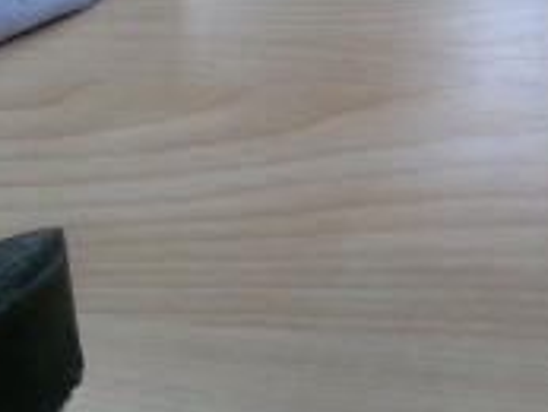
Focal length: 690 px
Q: the depth at the spot at (55, 302)?
A: 3.4 in
Q: Which is nearer to the camera, would you say: the spot at (454, 99) or the spot at (106, 64)?
A: The spot at (454, 99)
Q: depth check: the spot at (438, 156) beyond the spot at (36, 318)?
A: Yes
Q: Tell me whether the spot at (182, 255) is closer to the camera than the spot at (315, 20).
A: Yes
